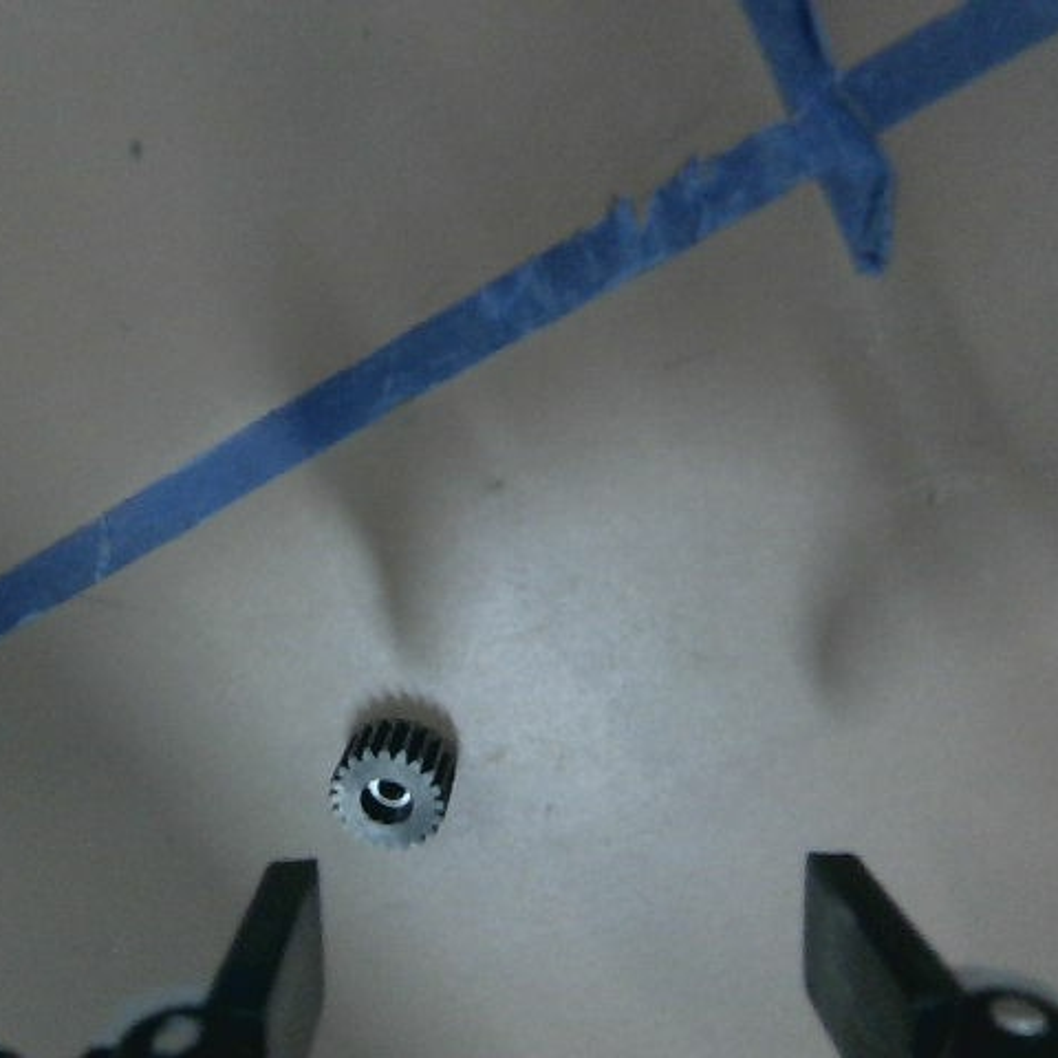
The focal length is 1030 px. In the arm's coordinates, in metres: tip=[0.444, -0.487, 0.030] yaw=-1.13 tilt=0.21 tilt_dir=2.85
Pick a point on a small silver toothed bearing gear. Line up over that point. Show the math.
Small silver toothed bearing gear: pixel (393, 781)
Spot straight below the gripper: (570, 790)
Offset right in the picture ≈ -0.033 m
Offset up in the picture ≈ 0.003 m
Picture right, in the arm's axes = (cos(yaw), sin(yaw)) = (cos(-1.13), sin(-1.13)) = (0.427, -0.904)
Picture up, in the arm's axes = (-sin(yaw), cos(yaw)) = (0.904, 0.427)
Move = offset right × picture right + offset up × picture up = -0.033 × (0.427, -0.904) + 0.003 × (0.904, 0.427) = (-0.011, 0.031) m
New position = tip + move = (0.444, -0.487) + (-0.011, 0.031) = (0.433, -0.456) m
Distance to move = √((-0.011)² + 0.031²) = 0.033 m
Lined up to begin with (within 0.02 m)? 0.033 ≥ 0.02, so no
